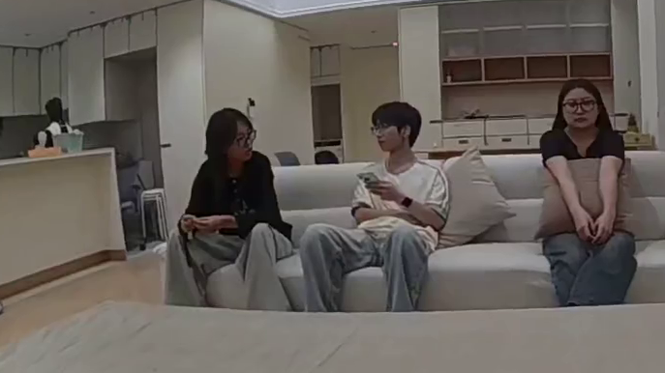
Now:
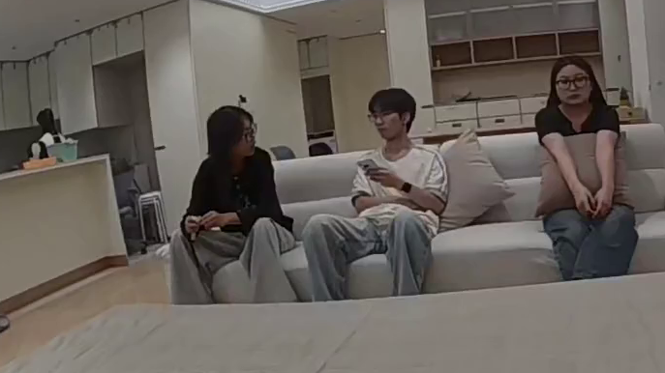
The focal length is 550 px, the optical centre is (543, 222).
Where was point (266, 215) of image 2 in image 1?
[264, 221]
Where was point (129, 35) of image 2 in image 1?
[142, 30]
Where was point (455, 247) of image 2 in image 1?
[452, 265]
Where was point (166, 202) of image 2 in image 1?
[167, 200]
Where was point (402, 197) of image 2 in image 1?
[401, 211]
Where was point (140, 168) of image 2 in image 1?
[145, 164]
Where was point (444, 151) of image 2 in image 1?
[448, 167]
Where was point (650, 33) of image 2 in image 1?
[661, 60]
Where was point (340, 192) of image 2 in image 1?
[340, 202]
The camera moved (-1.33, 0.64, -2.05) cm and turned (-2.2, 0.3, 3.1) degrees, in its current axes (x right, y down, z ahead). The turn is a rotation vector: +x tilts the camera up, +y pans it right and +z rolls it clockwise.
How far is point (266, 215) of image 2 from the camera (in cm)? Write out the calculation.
Match in image 1: (264, 221)
Lens distortion: too large to triangulate
Estimated depth: about 231.5 cm
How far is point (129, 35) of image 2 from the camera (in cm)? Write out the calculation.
Match in image 1: (142, 30)
Lens distortion: too large to triangulate
Estimated depth: about 432.6 cm
